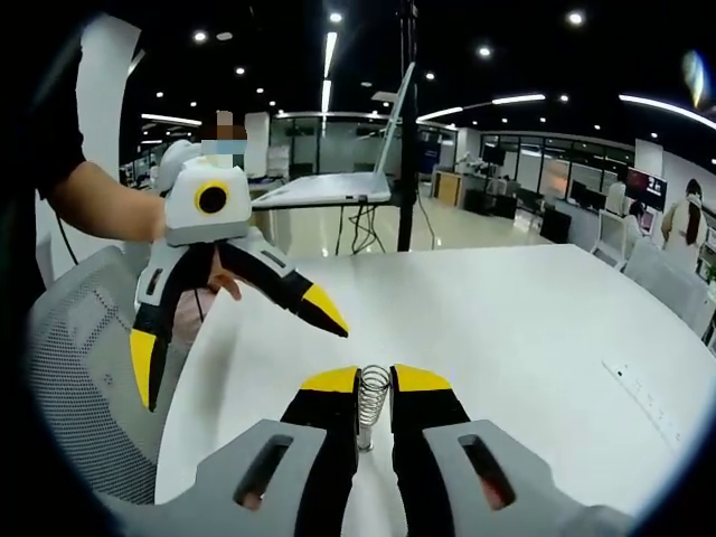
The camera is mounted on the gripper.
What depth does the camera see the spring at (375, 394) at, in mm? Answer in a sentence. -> The estimated depth of the spring at (375, 394) from the camera is 113mm.
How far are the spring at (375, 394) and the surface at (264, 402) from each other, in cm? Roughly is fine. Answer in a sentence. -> The straight-line distance between the spring at (375, 394) and the surface at (264, 402) is 15cm.
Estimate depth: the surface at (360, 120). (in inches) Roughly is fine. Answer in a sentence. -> Along the camera's viewing axis, the surface at (360, 120) is 193in out.
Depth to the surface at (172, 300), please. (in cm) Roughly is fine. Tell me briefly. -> The camera is separated from the surface at (172, 300) by 13cm.
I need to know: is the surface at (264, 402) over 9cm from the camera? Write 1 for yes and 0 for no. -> 1
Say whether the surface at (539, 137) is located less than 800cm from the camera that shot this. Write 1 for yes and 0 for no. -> 1
